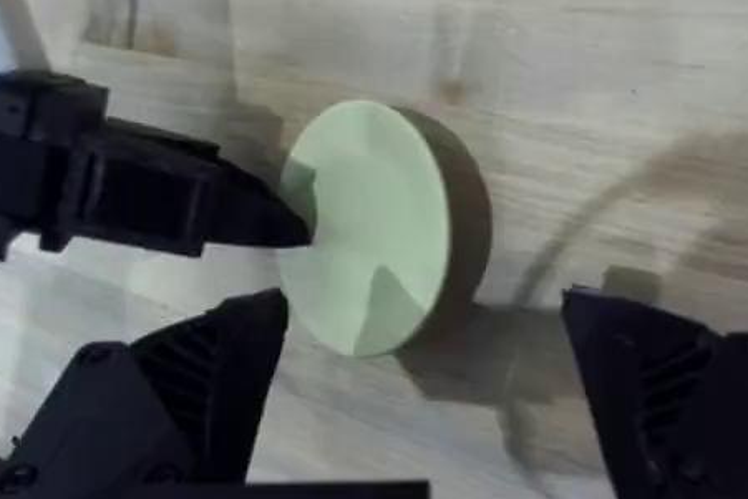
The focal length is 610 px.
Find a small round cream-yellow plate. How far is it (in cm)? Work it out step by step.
Pixel: (364, 186)
Opposite edges: (364, 101), (364, 355)
Apparent size = 355 − 101 = 254 px
True size ≈ 11.6 cm
Distance = focal length × true size / apparent size = 610 × 11.6 / 254 = 27.9 cm
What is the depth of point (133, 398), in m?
0.13
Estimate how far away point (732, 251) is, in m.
0.23
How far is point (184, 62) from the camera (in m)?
0.33
